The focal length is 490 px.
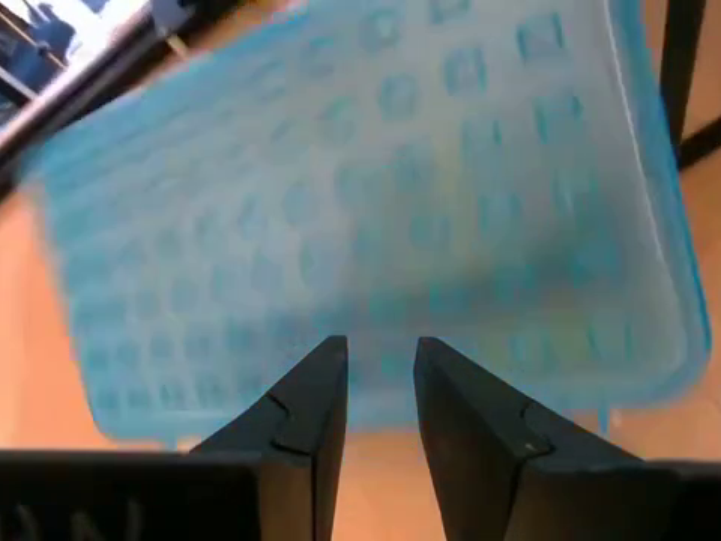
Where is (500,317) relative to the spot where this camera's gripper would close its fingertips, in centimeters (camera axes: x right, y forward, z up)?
(3.1, 1.8, 0.8)

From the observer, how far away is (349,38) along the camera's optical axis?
129 millimetres

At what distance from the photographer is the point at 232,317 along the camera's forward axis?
15.4 centimetres

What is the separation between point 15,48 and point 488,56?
7.865 ft

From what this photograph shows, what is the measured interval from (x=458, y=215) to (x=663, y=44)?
0.549ft

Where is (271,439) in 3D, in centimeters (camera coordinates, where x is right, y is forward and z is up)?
(-1.2, 6.1, -2.2)

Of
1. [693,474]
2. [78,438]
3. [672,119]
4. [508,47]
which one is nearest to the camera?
[693,474]

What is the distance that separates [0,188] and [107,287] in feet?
1.567

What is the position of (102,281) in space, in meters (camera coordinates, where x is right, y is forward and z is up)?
(-0.093, 0.170, -0.004)

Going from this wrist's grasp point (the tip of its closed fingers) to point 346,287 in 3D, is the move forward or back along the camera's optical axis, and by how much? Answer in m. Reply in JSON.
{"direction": "forward", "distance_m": 0.030}

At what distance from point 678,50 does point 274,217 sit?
19.3 cm

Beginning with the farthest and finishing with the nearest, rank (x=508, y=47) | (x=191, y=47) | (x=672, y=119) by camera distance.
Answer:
(x=191, y=47), (x=672, y=119), (x=508, y=47)

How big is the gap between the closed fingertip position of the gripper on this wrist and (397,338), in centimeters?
2.7

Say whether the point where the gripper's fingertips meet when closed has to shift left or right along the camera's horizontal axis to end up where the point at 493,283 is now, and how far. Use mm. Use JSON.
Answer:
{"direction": "right", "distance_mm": 29}

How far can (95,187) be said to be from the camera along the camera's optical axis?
6.54 inches

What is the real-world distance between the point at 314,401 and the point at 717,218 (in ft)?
0.584

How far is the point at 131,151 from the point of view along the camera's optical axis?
0.159 m

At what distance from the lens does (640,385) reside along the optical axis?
0.395 feet

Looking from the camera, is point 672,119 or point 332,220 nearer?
point 332,220

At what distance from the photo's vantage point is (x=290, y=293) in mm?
146

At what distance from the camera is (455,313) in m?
0.131

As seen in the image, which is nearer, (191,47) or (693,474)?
(693,474)

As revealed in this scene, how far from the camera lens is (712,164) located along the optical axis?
0.190 metres

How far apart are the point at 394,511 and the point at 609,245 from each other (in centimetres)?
12.5

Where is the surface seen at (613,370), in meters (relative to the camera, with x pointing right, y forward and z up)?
(0.062, 0.121, -0.025)

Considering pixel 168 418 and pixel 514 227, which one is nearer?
pixel 514 227

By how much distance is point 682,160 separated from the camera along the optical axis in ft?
0.642
